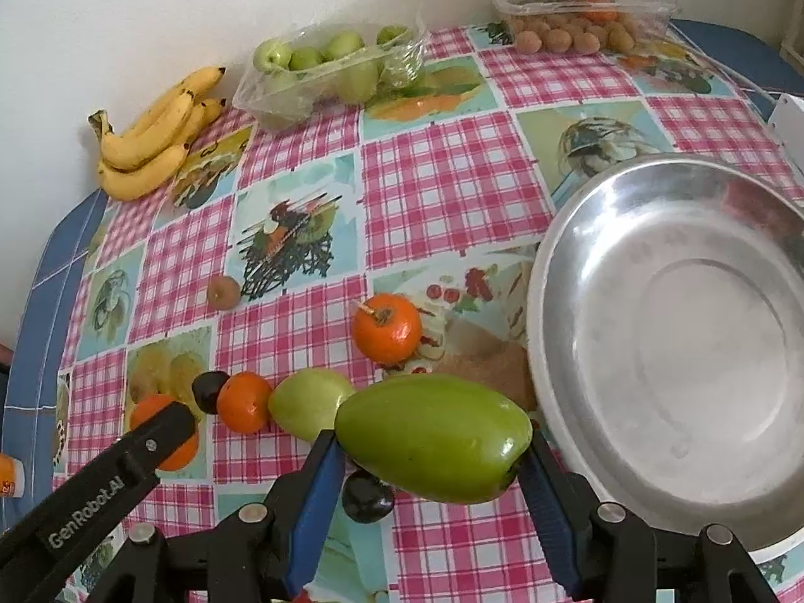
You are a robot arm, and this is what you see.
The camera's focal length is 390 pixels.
the green mango at (441, 437) width, estimated: 3 centimeters
the green mango at (441, 437) overall length: 5 centimeters
camera-to-green mango at (441, 437) distance: 10 centimeters
the green mango at (441, 437) to the steel bowl at (701, 337) dist: 17 centimeters
